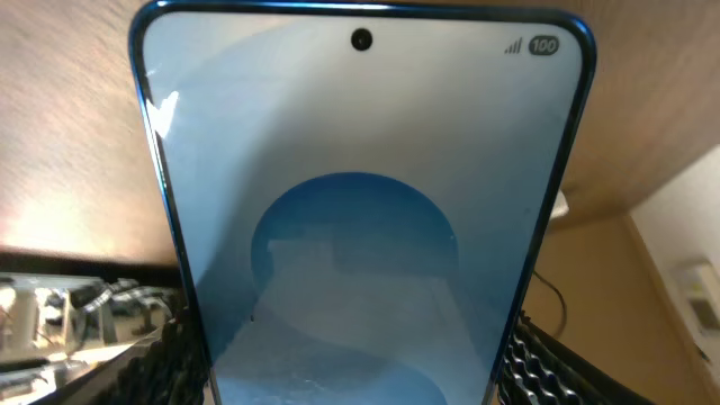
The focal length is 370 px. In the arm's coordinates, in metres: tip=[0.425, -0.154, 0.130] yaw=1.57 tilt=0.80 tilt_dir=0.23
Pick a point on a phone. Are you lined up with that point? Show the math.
Phone: at (361, 125)
Going straight down, the gripper lands at: (357, 332)
Offset right in the picture ~ 0.010 m
Offset up in the picture ~ 0.043 m
Picture right, in the arm's axes = (cos(yaw), sin(yaw)) = (cos(1.57), sin(1.57)) = (0.001, 1.000)
Picture up, in the arm's axes = (-sin(yaw), cos(yaw)) = (-1.000, 0.001)
Move = offset right * picture right + offset up * picture up = 0.010 * (0.001, 1.000) + 0.043 * (-1.000, 0.001) = (-0.043, 0.010) m
Target = tip + move = (0.425, -0.154) + (-0.043, 0.010) = (0.382, -0.144) m
Distance to move = sqrt((-0.043)**2 + 0.010**2) = 0.044 m
Lined up (within 0.02 m)? 0.044 >= 0.02, so no
